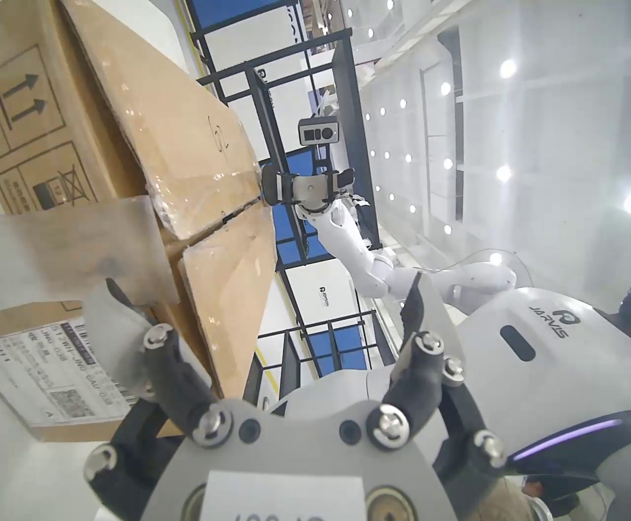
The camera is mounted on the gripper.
Need depth of the spot at pixel (265,386) from the camera. Tell me briefly. About 212.0 centimeters from the camera.
The spot at pixel (521,432) vs the spot at pixel (207,18): is the first one nearer the camera? True or false? true
Work out how far the spot at pixel (433,367) is from the spot at pixel (419,367). Tell me briefly. ~0.4 centimeters
For this photo, is the spot at pixel (314,89) or the spot at pixel (433,367) closer to the camera? Tell me briefly. The closer one is the spot at pixel (433,367).
What's the depth of the spot at pixel (538,464) in this frame? Tell me briefly. Maybe 28.5 centimeters.
how far is the spot at pixel (207,18) from the spot at pixel (538,464) in real life
Tell me briefly. roughly 378.4 centimeters
How far is the spot at pixel (265,386) to the spot at pixel (314,89)? Tell me briefly. ~324.2 centimeters
The spot at pixel (419,367) — depth? Tell me briefly. It's about 7.0 centimeters away.
